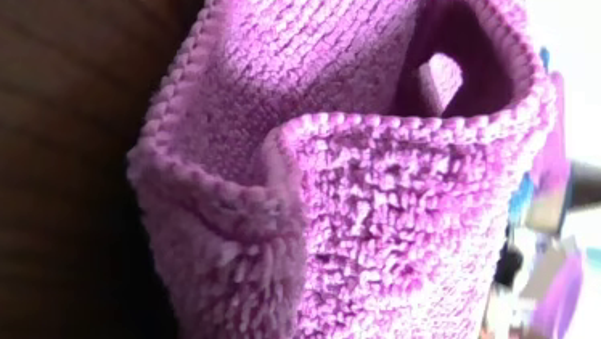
Seen from the camera, of the spot at (155, 179) and the spot at (598, 312) the further one is the spot at (598, 312).
The picture puts the spot at (195, 95) at a depth of 81mm.
The camera is separated from the spot at (174, 58) by 80mm.
Relative to the camera, the spot at (322, 183) sits at a depth of 90mm.
The spot at (200, 241) is at a depth of 72mm.
From the lens, the spot at (129, 106) is about 73mm away.
